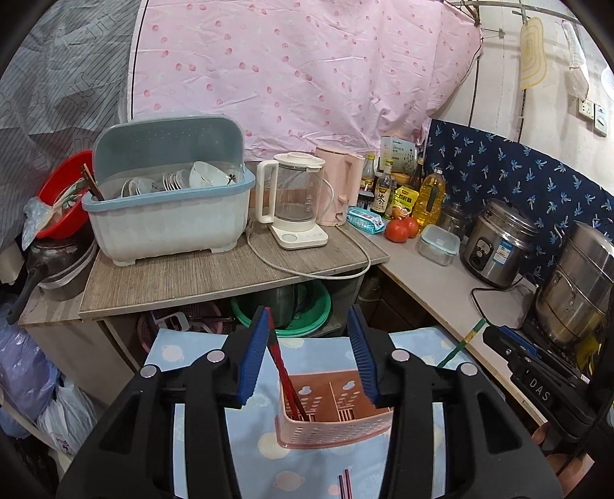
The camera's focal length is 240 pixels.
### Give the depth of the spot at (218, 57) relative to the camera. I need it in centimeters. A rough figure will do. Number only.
47

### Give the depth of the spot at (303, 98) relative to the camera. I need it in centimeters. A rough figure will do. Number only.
67

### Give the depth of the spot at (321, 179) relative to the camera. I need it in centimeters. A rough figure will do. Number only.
60

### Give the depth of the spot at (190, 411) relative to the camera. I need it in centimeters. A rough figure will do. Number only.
5

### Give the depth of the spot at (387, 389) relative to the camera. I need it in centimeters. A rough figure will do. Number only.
6

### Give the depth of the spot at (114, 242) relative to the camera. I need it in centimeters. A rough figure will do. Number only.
38

